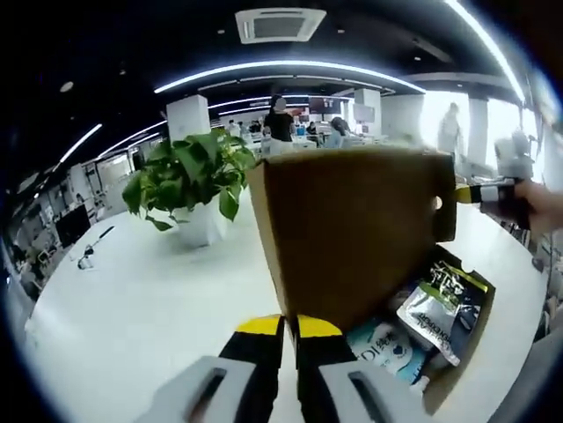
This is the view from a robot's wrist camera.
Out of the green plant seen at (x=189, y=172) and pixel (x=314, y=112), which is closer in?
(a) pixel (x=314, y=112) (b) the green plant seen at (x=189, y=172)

b

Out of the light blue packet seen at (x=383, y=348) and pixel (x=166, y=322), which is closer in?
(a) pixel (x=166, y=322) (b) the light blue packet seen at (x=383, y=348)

b

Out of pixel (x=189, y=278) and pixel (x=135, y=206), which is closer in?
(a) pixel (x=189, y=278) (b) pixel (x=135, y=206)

b

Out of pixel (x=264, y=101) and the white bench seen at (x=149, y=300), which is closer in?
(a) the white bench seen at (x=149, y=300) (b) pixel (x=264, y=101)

a

